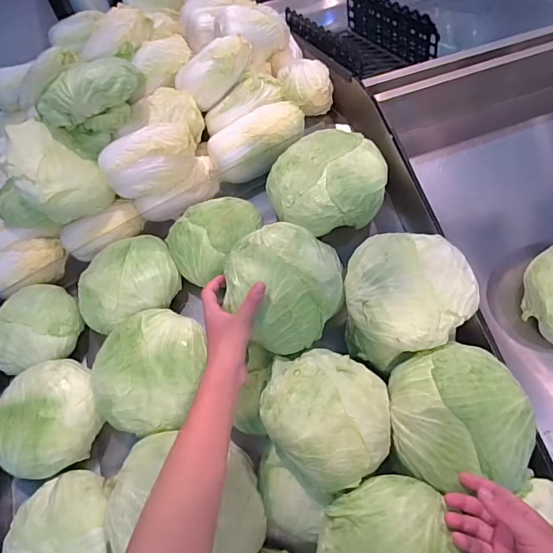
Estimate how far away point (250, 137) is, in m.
0.814
